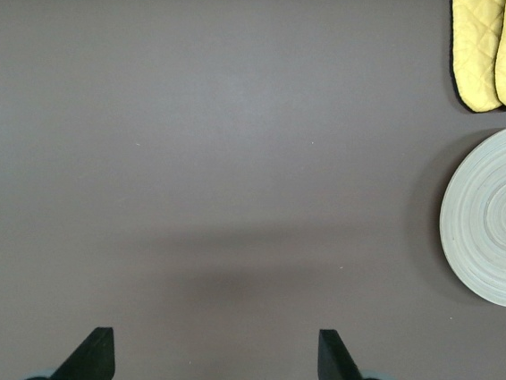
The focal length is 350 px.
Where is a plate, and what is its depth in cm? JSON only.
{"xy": [482, 206], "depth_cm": 54.5}
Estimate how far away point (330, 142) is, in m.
0.550
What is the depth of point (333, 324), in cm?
59.2
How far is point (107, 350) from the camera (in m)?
0.145
